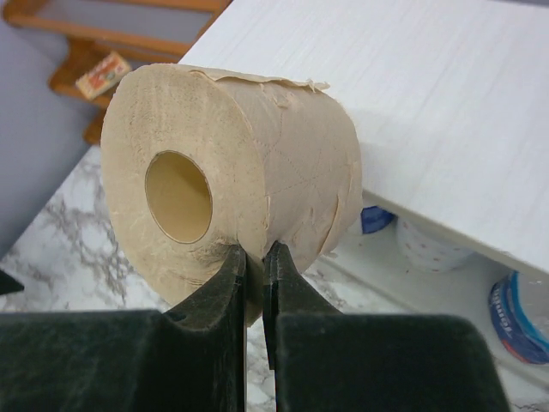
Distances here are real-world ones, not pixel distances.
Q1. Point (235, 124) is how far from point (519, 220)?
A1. Estimated: 180 mm.

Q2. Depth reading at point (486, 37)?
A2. It's 259 mm away.

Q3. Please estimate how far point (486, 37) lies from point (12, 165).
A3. That's roughly 897 mm.

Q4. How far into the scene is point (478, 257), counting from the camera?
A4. Estimated at 451 mm.

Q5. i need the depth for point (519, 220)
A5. Close to 197 mm.

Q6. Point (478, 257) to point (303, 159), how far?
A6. ~417 mm

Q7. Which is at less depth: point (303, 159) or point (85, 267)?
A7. Point (303, 159) is closest.

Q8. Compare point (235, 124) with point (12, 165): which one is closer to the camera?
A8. Point (235, 124) is closer.

